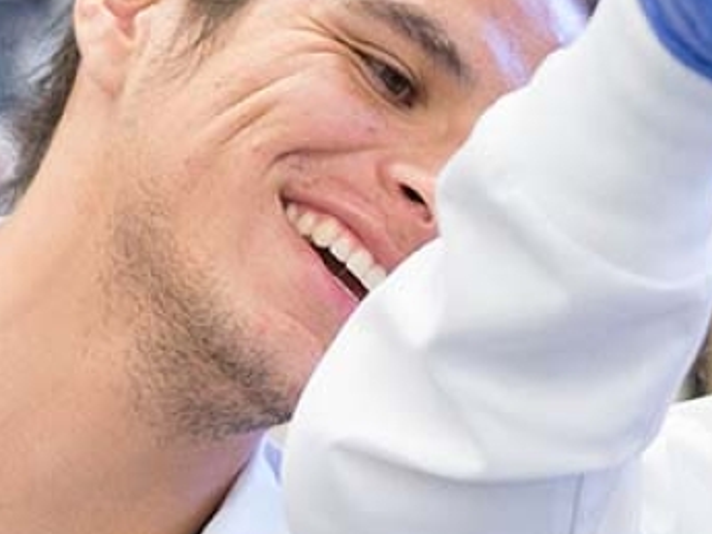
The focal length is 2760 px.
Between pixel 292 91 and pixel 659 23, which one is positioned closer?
pixel 659 23

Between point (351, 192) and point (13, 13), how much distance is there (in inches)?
143

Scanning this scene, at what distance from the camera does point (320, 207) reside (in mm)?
1398

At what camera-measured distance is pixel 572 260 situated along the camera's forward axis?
979mm

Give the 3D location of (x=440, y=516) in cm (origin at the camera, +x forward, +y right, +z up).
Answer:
(105, 3, -9)

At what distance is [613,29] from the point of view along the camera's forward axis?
0.97m

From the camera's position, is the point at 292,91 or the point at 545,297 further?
the point at 292,91

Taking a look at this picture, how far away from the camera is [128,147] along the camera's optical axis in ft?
4.91

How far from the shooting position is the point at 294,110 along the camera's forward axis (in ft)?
4.56

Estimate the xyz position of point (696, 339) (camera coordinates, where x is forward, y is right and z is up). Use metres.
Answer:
(1.03, 0.13, -0.03)

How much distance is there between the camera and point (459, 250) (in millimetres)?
1021

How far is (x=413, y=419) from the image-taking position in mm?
1042

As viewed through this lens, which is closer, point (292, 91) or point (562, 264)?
point (562, 264)

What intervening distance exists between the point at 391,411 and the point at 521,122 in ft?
0.41

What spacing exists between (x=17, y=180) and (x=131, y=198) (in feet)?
0.91

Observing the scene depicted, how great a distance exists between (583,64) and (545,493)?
169mm

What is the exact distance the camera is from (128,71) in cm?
153

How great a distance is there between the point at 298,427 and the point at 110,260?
0.40 metres

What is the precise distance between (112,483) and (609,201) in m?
0.56

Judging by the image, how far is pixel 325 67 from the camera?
140cm

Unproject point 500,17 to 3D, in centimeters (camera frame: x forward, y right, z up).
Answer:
(141, 7, 13)
